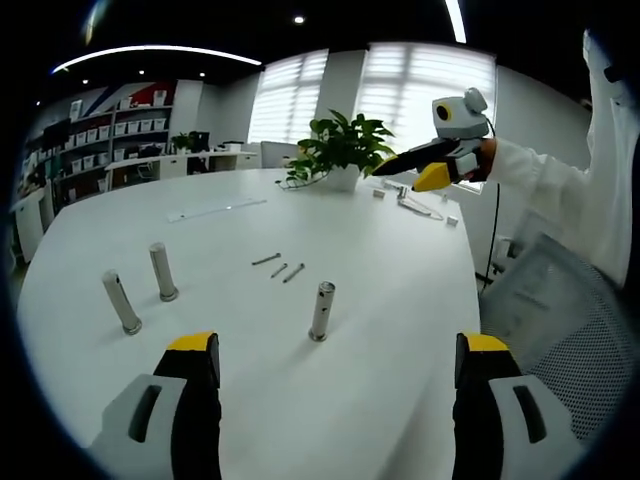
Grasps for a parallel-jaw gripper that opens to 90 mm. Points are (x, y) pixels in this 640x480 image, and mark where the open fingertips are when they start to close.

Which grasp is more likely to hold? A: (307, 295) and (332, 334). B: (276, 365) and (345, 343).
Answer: A

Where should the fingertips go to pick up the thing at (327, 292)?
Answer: [[295, 310], [347, 314]]

